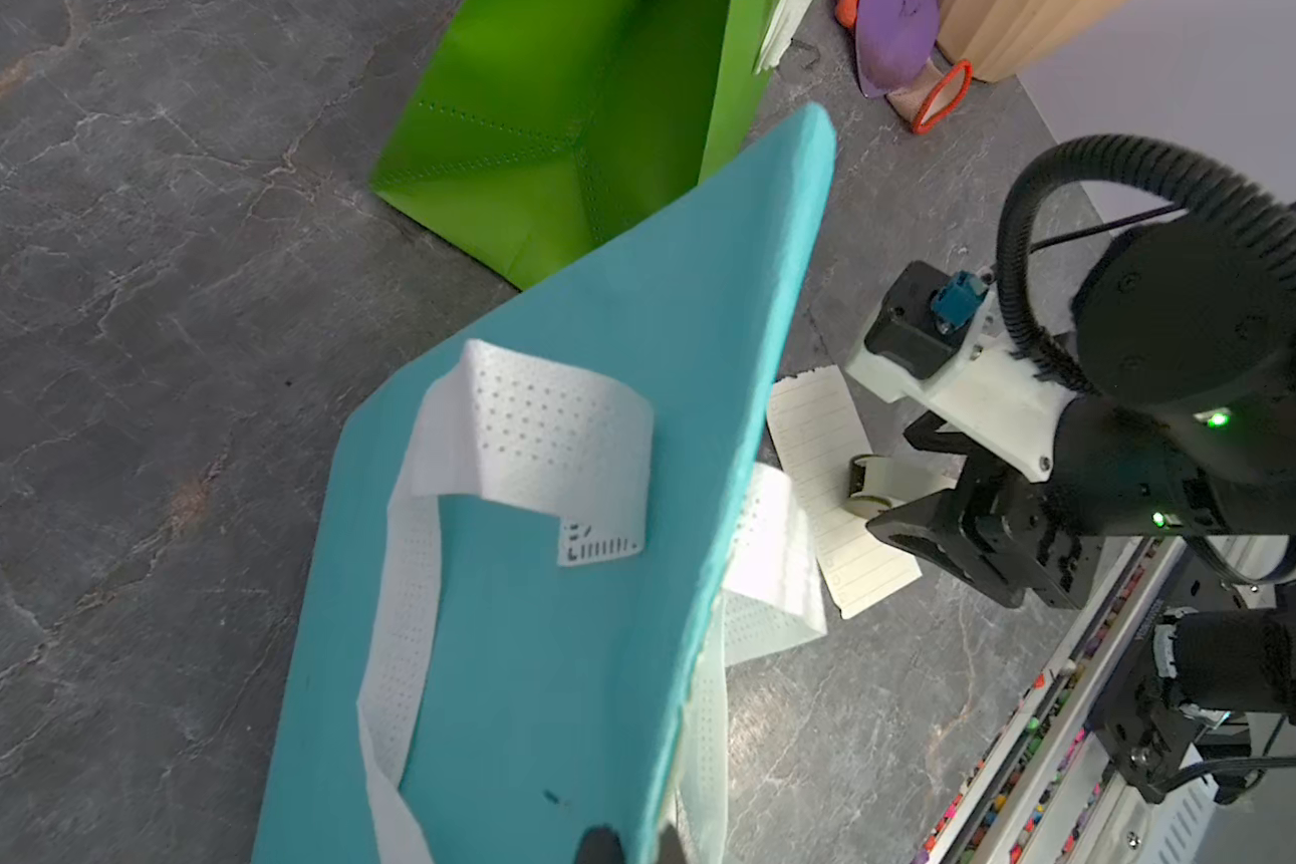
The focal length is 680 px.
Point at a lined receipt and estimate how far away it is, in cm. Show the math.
Location: (815, 425)
Edges: (793, 377), (882, 598)
Size in the image = √((882 - 793)² + (598 - 377)²) = 238 px
Real size ≈ 13.3 cm
Depth = focal length × real size / size in the image = 680 × 13.3 / 238 = 38.0 cm
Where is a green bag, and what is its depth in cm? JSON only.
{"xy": [594, 82], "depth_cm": 27.1}
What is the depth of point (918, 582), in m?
0.410
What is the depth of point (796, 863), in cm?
33.9
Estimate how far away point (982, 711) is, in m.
0.408
